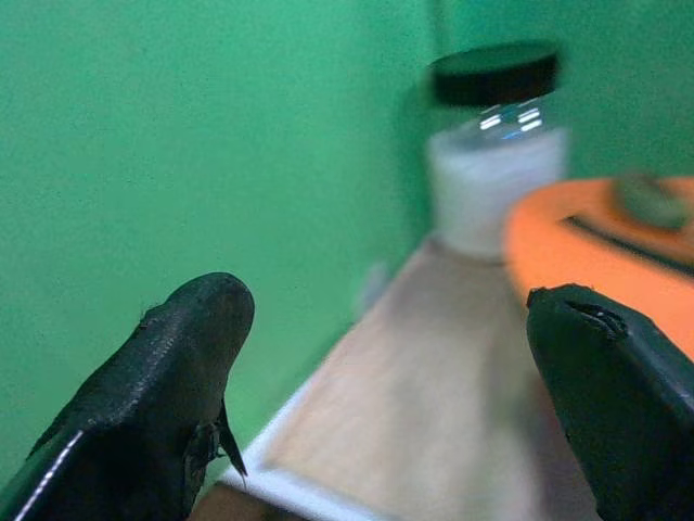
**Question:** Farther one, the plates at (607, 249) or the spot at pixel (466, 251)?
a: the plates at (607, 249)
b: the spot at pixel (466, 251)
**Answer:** b: the spot at pixel (466, 251)

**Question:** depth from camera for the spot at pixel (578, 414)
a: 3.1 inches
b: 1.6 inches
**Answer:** a: 3.1 inches

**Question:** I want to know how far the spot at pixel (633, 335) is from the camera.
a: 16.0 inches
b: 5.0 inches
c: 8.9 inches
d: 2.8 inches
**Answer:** d: 2.8 inches

